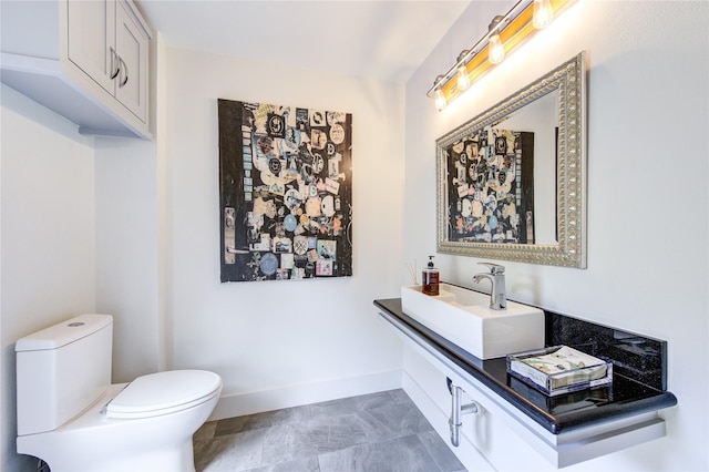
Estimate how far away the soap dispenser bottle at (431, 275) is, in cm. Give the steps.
Opposite edges: (431, 255), (430, 295)
Physical size ≈ 19.9 cm
Size in the image = sqrt((431 - 430)^2 + (295 - 255)^2) = 40 px
Focal length ≈ 280 px
Depth = focal length * physical size / size in the image = 280 * 19.9 / 40 = 139.3 cm
